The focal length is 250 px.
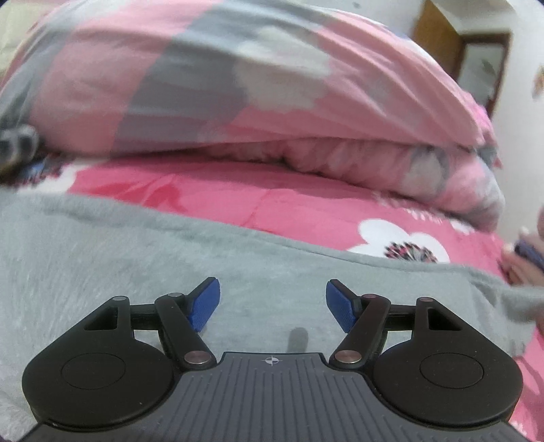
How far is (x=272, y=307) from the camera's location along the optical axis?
0.645 feet

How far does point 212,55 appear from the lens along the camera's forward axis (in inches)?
9.92

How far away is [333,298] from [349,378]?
6.8 cm

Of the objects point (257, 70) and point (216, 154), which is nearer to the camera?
point (257, 70)

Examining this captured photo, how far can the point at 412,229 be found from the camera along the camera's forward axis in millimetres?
423

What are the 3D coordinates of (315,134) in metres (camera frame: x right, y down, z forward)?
(0.066, -0.141, 0.380)

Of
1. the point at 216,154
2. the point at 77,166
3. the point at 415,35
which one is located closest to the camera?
the point at 77,166

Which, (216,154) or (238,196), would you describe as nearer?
(238,196)

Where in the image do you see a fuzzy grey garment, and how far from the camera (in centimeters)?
(136,258), 19.3 centimeters

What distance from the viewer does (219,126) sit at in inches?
12.91

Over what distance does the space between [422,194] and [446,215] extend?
142mm

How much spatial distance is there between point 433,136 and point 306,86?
303 millimetres

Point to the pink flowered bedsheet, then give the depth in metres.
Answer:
(279, 204), 0.361 metres

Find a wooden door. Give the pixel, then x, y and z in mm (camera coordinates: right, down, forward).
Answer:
(439, 37), at (1529, -1717, 1490)

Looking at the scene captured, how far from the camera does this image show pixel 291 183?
425 millimetres

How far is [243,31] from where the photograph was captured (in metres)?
0.250

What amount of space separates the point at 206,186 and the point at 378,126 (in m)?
0.288

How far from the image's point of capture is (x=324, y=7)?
28.9 cm

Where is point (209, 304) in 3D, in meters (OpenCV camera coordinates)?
(-0.030, 0.038, 0.114)

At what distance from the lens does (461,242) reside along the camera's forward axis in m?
0.459
